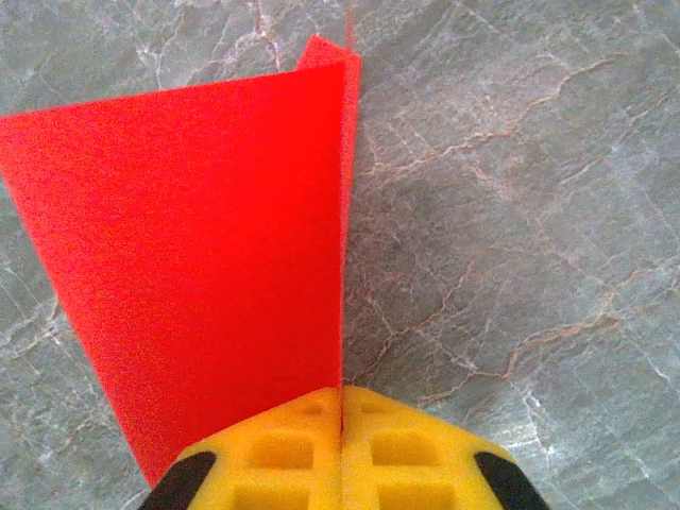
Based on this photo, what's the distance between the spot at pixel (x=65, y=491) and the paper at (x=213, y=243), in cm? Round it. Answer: 9 cm
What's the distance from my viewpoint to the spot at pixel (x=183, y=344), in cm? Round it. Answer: 11 cm
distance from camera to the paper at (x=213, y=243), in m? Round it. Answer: 0.11 m
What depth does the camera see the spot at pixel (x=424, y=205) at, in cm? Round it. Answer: 11 cm
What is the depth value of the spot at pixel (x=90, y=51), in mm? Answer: 116 mm
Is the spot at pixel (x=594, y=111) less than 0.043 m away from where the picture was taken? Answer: Nope
